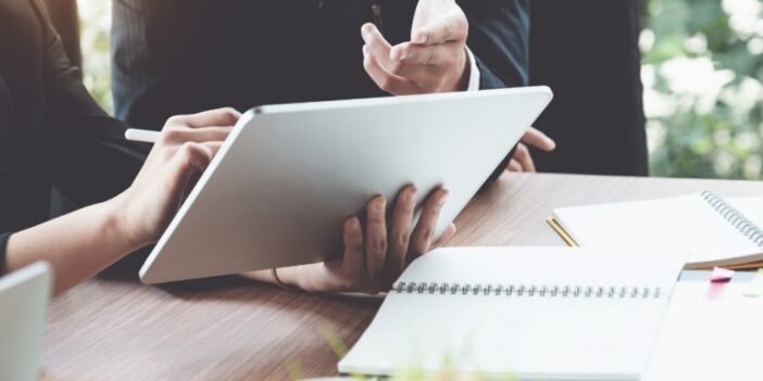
1. Please report the distance between the lens and the notebook spiral binding at (527,291).
1107 mm
2. Measure how far the white tablet at (333,175) and the notebook spiral binding at (527,291) are from each other.
172 mm
3. Estimate how far from the lens the white tablet at (333,175) is.
1046 mm
4. Where along the depth axis is the spot at pixel (198,159), counting from the camera?
1070 mm
